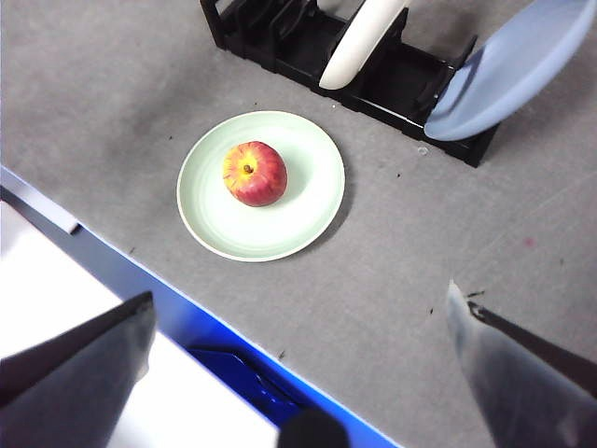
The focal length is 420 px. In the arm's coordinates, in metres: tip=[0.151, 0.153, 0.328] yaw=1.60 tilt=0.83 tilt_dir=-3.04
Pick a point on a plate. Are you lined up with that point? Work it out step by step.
Plate: at (241, 232)
Where the gripper would land, going straight down: (326, 388)
Offset right in the picture ≈ -0.097 m
Offset up in the picture ≈ 0.167 m
Picture right, in the arm's axes = (cos(yaw), sin(yaw)) = (cos(1.60), sin(1.60)) = (-0.029, 1.000)
Picture up, in the arm's axes = (-sin(yaw), cos(yaw)) = (-1.000, -0.029)
Move = offset right × picture right + offset up × picture up = -0.097 × (-0.029, 1.000) + 0.167 × (-1.000, -0.029) = (-0.164, -0.102) m
New position = tip + move = (0.151, 0.153) + (-0.164, -0.102) = (-0.013, 0.051) m
Distance to move = √((-0.164)² + (-0.102)²) = 0.193 m
Lined up (within 0.02 m)? 0.193 ≥ 0.02, so no
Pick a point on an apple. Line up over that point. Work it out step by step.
Apple: at (256, 176)
Where the gripper would land, going straight down: (326, 388)
Offset right in the picture ≈ -0.070 m
Offset up in the picture ≈ 0.202 m
Picture right, in the arm's axes = (cos(yaw), sin(yaw)) = (cos(1.60), sin(1.60)) = (-0.029, 1.000)
Picture up, in the arm's axes = (-sin(yaw), cos(yaw)) = (-1.000, -0.029)
Move = offset right × picture right + offset up × picture up = -0.070 × (-0.029, 1.000) + 0.202 × (-1.000, -0.029) = (-0.200, -0.076) m
New position = tip + move = (0.151, 0.153) + (-0.200, -0.076) = (-0.049, 0.077) m
Distance to move = √((-0.200)² + (-0.076)²) = 0.214 m
Lined up before moving (within 0.02 m)? 0.214 ≥ 0.02, so no
